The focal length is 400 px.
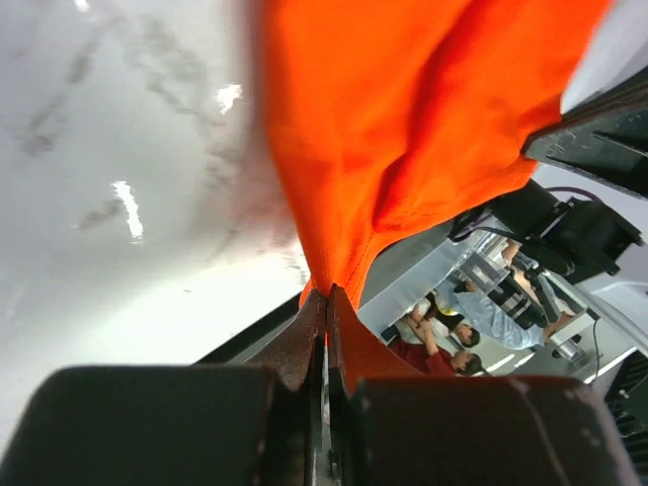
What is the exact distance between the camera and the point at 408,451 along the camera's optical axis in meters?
0.030

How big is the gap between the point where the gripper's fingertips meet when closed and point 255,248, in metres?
0.036

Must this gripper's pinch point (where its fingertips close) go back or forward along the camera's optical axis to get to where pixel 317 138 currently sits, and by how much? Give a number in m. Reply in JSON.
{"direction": "back", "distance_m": 0.031}

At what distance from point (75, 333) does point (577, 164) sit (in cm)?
26.4

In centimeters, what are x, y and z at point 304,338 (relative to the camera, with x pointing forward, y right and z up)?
(9.3, -0.6, -2.2)

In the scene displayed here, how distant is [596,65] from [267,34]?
17.58 inches

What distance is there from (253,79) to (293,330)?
0.204 feet

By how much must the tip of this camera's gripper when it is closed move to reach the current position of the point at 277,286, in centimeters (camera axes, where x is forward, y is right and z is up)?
(6.6, -2.6, -0.4)

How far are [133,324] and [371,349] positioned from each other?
9.5cm

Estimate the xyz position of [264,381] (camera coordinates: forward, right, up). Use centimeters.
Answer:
(3.5, -0.6, -1.2)

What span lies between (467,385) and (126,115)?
79 mm

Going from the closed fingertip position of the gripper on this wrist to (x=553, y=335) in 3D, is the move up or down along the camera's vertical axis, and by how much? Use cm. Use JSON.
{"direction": "down", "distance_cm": 20.8}

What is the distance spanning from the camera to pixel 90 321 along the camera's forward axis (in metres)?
0.121

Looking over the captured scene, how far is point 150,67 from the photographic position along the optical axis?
7.5cm

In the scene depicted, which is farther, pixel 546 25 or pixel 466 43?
pixel 546 25

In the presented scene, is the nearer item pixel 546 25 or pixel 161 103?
pixel 161 103

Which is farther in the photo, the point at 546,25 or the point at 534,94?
the point at 534,94

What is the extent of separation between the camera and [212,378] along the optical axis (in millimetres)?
34

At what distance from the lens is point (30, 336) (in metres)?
0.107

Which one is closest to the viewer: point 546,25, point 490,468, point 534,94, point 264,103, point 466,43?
point 490,468

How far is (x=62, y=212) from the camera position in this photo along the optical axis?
0.279 feet

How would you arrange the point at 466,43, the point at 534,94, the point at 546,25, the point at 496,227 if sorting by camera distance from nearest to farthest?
the point at 466,43
the point at 546,25
the point at 534,94
the point at 496,227

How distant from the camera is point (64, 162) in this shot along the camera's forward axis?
0.253 ft

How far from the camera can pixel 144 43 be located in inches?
2.80

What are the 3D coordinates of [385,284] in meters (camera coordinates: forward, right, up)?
(0.437, 0.061, -0.043)

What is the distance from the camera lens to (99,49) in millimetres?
67

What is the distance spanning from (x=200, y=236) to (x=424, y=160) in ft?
0.330
